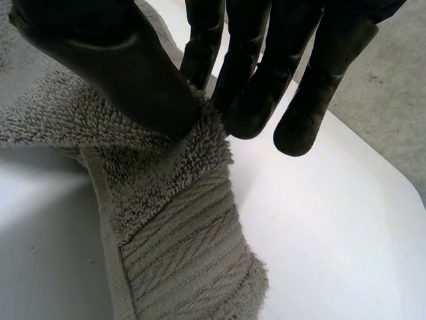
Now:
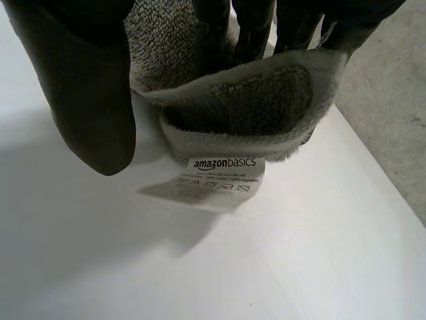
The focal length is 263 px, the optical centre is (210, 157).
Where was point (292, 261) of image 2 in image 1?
[278, 273]
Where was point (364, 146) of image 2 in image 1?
[332, 115]
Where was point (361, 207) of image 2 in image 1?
[339, 184]
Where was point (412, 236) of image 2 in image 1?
[395, 191]
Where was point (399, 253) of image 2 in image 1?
[385, 215]
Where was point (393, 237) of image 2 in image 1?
[376, 202]
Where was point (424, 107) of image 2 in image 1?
[377, 64]
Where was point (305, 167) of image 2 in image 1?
[274, 163]
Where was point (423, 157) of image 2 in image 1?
[388, 112]
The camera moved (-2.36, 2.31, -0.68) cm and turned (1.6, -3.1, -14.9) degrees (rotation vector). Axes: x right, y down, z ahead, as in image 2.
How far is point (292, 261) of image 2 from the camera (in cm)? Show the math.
Same point in image 1: (278, 273)
Lens distortion: small
With the camera's turn undone = (278, 273) rotated by (-1.6, 3.1, 14.9) degrees = (260, 299)
Disparity in y = 299 - 261 = 38 px
Pixels from centre = 299 - 157 = 142 px
Depth = (focal length * move down - pixels from centre * move ahead) / disparity = (263 * 2.31 - 142 * (-0.68)) / 38 = (607.53 - (-96.56)) / 38 = 704.09 / 38 = 18.5 cm
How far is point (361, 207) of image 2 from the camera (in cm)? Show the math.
Same point in image 1: (339, 184)
Lens distortion: small
With the camera's turn undone = (339, 184) rotated by (-1.6, 3.1, 14.9) degrees = (345, 227)
Disparity in y = 227 - 207 = 20 px
Pixels from centre = 227 - 157 = 70 px
Depth = (focal length * move down - pixels from centre * move ahead) / disparity = (263 * 2.31 - 70 * (-0.68)) / 20 = (607.53 - (-47.6)) / 20 = 655.13 / 20 = 32.8 cm
